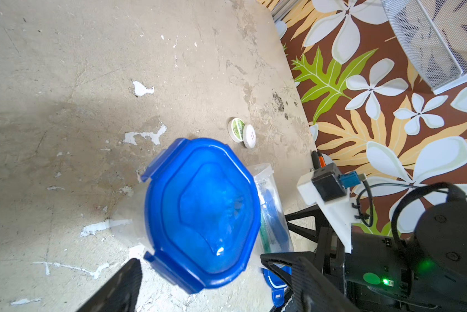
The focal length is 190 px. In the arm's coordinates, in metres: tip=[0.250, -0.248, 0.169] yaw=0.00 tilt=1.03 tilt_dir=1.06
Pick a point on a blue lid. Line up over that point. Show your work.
Blue lid: pixel (203, 212)
Going straight down, the gripper lands at: (208, 267)
Gap right in the picture ≈ -0.005 m
Gap up in the picture ≈ 0.028 m
Picture right, in the arm's axes = (cos(yaw), sin(yaw)) = (cos(0.00), sin(0.00)) = (1.000, 0.000)
Picture up, in the arm's axes = (-sin(yaw), cos(yaw)) = (0.000, 1.000)
Move = gap right * picture right + gap up * picture up = -0.005 * (1.000, 0.000) + 0.028 * (0.000, 1.000) = (-0.005, 0.028) m
Goal = tip + move = (0.250, -0.248) + (-0.005, 0.028) = (0.245, -0.220) m
Length of the move = sqrt((-0.005)^2 + 0.028^2) = 0.028 m
Lined up before moving (within 0.02 m)? 0.028 >= 0.02, so no
